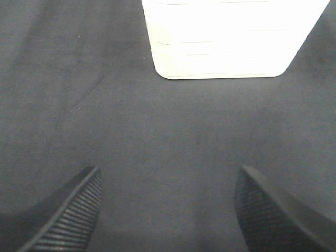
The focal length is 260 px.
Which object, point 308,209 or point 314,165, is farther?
point 314,165

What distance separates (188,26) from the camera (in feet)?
1.073

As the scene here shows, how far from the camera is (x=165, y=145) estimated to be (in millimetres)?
362

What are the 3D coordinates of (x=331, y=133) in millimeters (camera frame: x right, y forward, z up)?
(227, 368, -23)

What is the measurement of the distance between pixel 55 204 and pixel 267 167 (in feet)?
1.016

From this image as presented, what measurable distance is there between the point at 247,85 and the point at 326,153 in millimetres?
145

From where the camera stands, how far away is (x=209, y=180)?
335mm

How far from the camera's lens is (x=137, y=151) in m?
0.358

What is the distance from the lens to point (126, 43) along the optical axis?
18.73 inches

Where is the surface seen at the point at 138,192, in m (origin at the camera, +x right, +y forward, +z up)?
(-0.037, 0.328, -0.094)

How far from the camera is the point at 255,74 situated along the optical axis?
417 mm

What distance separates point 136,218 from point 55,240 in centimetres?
25.3

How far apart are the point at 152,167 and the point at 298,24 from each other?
0.843 feet

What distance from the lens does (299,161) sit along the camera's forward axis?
0.346m

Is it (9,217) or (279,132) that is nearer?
(9,217)

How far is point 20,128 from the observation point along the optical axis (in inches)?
15.01

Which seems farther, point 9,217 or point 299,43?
point 299,43
